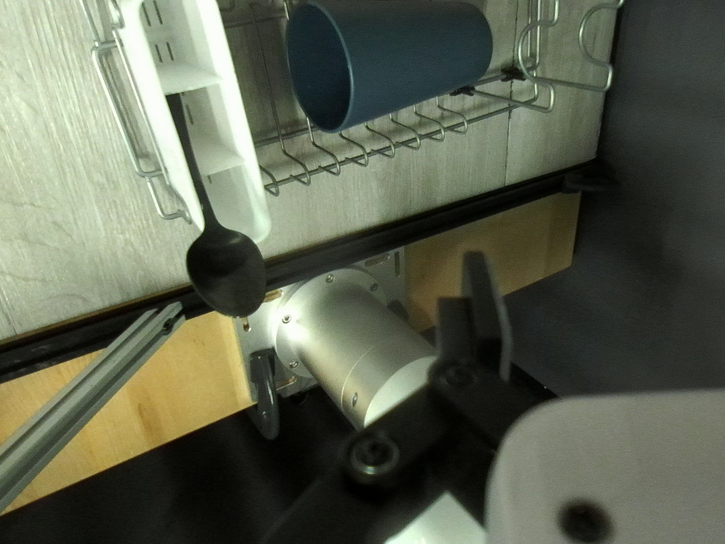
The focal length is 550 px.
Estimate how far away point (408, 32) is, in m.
0.386
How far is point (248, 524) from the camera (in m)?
0.734
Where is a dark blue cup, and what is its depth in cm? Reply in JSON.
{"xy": [383, 53], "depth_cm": 37.2}
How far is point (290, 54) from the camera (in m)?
0.412
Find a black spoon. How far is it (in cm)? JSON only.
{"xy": [225, 261], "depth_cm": 30.3}
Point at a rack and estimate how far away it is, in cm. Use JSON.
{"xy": [303, 153], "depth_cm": 46.6}
